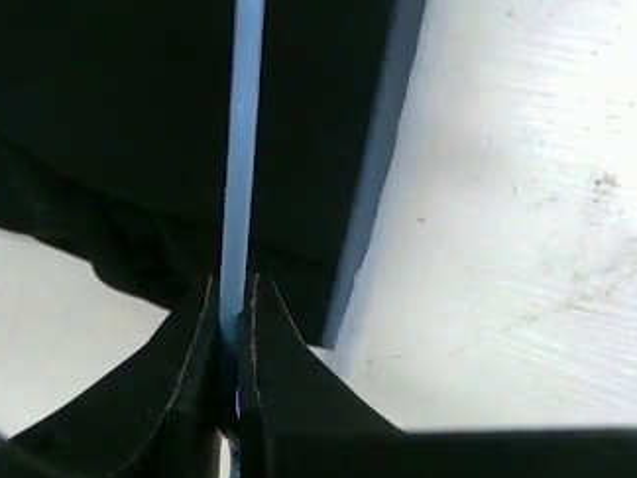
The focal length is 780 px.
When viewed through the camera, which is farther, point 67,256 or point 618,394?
point 67,256

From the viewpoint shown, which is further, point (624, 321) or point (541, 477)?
point (624, 321)

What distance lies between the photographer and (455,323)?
322 mm

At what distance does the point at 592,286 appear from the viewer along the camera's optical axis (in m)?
0.31

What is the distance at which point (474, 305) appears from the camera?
31.9cm

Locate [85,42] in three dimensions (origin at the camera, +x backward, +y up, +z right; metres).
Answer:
(-0.336, 0.088, -0.104)

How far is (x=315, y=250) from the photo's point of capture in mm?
314

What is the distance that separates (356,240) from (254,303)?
0.632 ft

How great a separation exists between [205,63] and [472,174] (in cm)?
11.9

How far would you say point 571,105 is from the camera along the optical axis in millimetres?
309

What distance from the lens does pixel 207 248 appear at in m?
0.31

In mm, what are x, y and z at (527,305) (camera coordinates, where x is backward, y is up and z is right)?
(-313, -26, 82)

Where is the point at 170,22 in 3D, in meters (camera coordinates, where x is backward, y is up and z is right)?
(-0.324, 0.093, -0.064)

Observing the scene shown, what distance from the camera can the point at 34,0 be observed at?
340mm

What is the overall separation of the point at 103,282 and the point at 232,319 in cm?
26.8

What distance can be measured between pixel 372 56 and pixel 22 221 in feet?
0.57

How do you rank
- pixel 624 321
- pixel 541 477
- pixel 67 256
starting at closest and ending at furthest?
pixel 541 477, pixel 624 321, pixel 67 256

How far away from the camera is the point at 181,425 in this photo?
80mm

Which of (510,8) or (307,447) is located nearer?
(307,447)

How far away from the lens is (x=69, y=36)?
338 millimetres

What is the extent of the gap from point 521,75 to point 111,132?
0.570ft

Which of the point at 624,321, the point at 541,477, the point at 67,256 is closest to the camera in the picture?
the point at 541,477

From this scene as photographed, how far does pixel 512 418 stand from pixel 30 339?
0.756 feet
